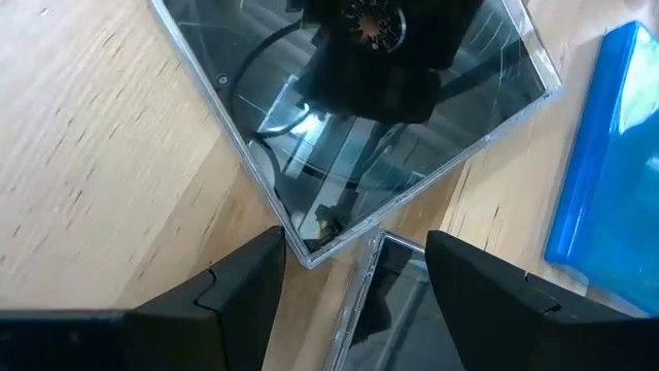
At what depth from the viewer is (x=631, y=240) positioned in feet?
0.53

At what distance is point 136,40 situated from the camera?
10.2 cm

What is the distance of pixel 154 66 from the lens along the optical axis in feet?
0.34

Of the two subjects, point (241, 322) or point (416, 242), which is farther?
point (416, 242)

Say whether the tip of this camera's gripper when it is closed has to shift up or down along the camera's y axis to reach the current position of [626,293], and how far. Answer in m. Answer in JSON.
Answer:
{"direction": "down", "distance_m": 0.031}

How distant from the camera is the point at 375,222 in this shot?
121 mm

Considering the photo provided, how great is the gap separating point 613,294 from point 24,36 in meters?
0.25

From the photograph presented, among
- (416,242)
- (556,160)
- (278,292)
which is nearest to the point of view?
(278,292)

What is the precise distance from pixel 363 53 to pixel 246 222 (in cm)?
7.4

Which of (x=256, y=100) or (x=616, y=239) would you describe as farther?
(x=616, y=239)

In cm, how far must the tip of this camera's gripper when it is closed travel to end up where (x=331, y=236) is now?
1.2

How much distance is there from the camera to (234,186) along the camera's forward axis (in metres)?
0.11

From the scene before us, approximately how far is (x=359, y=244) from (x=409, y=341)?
4.0cm

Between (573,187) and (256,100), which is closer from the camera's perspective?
(256,100)

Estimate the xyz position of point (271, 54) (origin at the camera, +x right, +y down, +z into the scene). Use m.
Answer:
(-0.020, -0.045, 0.112)

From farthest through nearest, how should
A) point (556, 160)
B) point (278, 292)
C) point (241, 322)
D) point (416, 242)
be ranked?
point (556, 160) → point (416, 242) → point (278, 292) → point (241, 322)

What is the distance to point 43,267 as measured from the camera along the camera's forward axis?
9.1 cm

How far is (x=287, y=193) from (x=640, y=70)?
19.1 centimetres

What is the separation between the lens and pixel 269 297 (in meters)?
0.09

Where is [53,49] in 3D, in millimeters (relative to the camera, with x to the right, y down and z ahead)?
(-80, -40, 95)

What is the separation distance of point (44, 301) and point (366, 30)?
0.13m

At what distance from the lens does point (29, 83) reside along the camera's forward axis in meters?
0.09

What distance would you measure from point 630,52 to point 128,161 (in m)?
0.23

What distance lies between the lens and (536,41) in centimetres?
15.6

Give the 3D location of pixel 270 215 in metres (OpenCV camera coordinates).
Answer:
(-0.020, 0.009, 0.110)

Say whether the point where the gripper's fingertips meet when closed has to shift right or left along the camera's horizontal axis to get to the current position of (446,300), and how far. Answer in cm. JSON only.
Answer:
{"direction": "right", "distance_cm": 2.2}

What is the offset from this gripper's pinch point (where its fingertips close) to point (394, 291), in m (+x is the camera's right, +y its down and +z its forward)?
(0.013, 0.018, 0.011)
